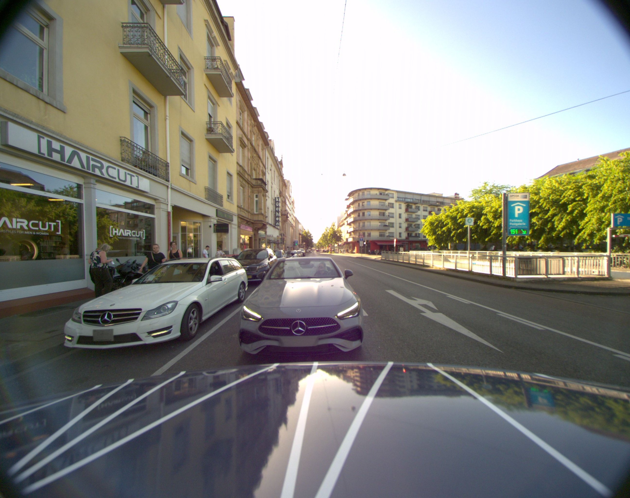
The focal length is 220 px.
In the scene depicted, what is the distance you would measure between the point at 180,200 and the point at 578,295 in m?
16.5

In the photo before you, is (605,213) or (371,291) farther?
(605,213)

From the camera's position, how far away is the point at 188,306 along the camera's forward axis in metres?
3.95

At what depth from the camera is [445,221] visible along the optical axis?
30858mm

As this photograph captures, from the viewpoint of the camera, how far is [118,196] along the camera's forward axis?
782cm

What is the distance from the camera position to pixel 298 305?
3177mm

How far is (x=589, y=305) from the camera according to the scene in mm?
6596

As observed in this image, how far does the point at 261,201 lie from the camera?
23.7 m

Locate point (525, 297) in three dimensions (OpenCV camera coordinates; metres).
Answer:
(7.21, 1.59, 7.63)

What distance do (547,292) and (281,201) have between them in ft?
136

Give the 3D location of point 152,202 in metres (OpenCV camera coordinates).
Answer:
(-6.99, -2.09, 9.45)

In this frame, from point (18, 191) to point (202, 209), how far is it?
8254 millimetres

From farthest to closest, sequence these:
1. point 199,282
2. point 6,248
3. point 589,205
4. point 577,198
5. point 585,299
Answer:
point 577,198
point 589,205
point 6,248
point 585,299
point 199,282

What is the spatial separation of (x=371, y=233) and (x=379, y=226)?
278 cm

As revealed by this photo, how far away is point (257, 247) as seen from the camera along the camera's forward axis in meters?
25.6

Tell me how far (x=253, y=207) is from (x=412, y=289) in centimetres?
1925

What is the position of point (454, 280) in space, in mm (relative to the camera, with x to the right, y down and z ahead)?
(7286, 1554, 11649)

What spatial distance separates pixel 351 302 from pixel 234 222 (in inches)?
669

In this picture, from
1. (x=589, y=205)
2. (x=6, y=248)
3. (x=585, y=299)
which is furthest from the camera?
(x=589, y=205)

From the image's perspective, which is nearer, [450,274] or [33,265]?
[33,265]

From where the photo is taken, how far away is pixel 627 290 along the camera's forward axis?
7740mm

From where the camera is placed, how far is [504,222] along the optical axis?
33.7 feet

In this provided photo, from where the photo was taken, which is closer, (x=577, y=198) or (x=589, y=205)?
(x=589, y=205)
